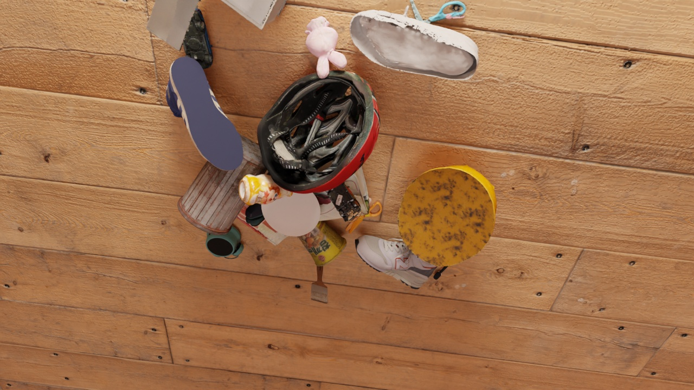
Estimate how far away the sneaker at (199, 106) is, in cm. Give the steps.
Edges: (173, 61), (234, 169)
Physical span parallel to the image plane ≈ 25.1 cm
Apparent span = √((234 − 173)² + (169 − 61)²) = 124 px
Focal length ≈ 500 px
Distance = focal length × physical span / apparent span = 500 × 25.1 / 124 = 101.2 cm
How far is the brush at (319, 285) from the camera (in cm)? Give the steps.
Edges: (319, 266), (319, 302)
Physical span parallel to the image plane ≈ 9.3 cm
Apparent span = 302 − 266 = 36 px
Distance = focal length × physical span / apparent span = 500 × 9.3 / 36 = 129.2 cm
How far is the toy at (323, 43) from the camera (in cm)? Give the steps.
Edges: (319, 16), (339, 68)
Physical span parallel to the image plane ≈ 10.6 cm
Apparent span = √((339 − 319)² + (68 − 16)²) = 56 px
Distance = focal length × physical span / apparent span = 500 × 10.6 / 56 = 94.6 cm
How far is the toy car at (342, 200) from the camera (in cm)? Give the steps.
Edges: (335, 187), (355, 218)
Physical span parallel to the image plane ≈ 7.8 cm
Apparent span = √((355 − 335)² + (218 − 187)²) = 37 px
Distance = focal length × physical span / apparent span = 500 × 7.8 / 37 = 105.4 cm
